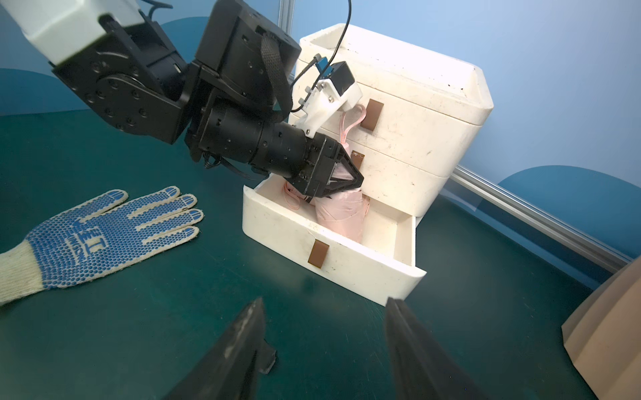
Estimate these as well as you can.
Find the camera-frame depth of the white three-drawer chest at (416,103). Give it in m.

0.290

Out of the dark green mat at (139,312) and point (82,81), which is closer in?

point (82,81)

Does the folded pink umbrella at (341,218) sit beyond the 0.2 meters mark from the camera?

Yes

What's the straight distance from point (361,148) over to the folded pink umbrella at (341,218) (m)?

0.105

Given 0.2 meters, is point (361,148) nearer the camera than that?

No

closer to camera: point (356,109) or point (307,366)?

point (307,366)

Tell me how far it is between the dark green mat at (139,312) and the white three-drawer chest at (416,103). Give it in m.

0.405

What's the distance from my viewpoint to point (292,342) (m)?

0.266

